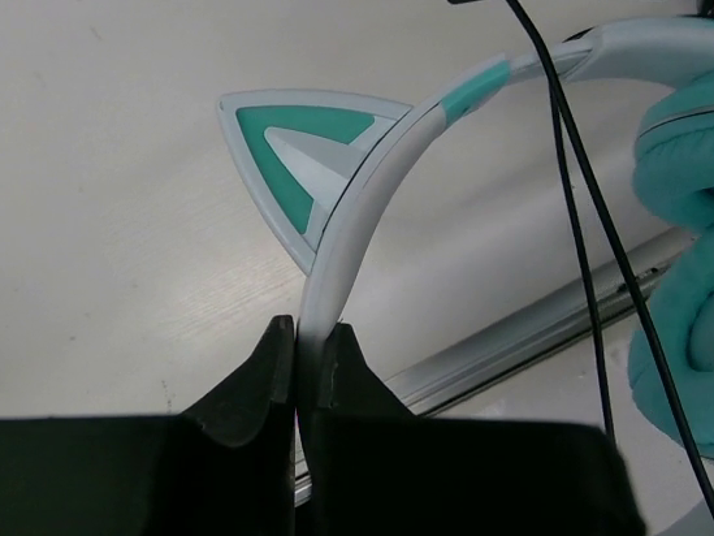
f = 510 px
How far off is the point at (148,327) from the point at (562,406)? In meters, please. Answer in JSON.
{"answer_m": 0.348}

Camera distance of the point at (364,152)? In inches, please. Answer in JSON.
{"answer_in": 5.2}

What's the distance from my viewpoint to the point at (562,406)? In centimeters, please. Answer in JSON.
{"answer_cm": 40.5}

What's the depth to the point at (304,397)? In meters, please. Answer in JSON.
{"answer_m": 0.111}

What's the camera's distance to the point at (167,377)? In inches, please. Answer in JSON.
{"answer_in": 17.1}

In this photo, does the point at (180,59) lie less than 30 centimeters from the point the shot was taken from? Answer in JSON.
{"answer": false}

